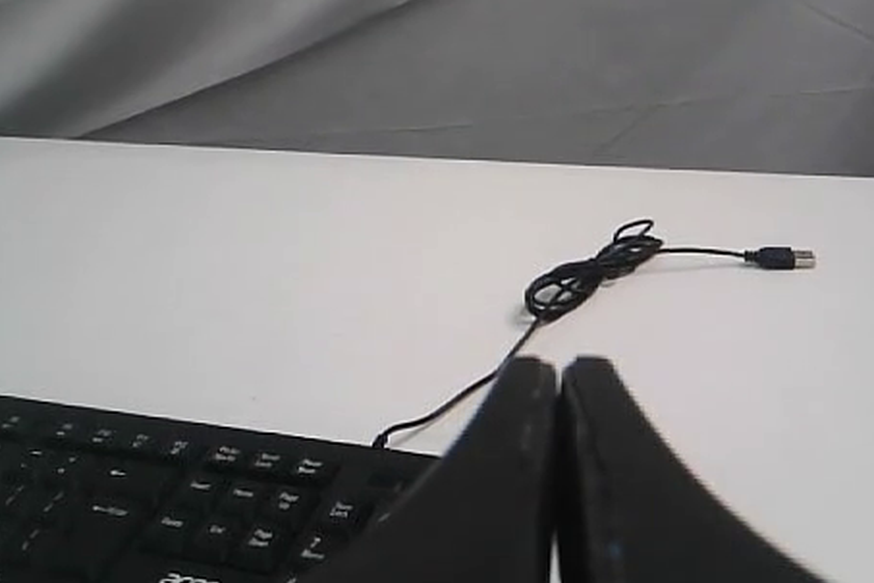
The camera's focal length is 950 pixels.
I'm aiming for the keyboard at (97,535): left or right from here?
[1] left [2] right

1

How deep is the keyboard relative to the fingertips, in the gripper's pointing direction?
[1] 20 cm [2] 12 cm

1

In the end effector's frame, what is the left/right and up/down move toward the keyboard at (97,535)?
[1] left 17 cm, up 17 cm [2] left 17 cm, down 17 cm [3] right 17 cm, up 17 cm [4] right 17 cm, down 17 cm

2

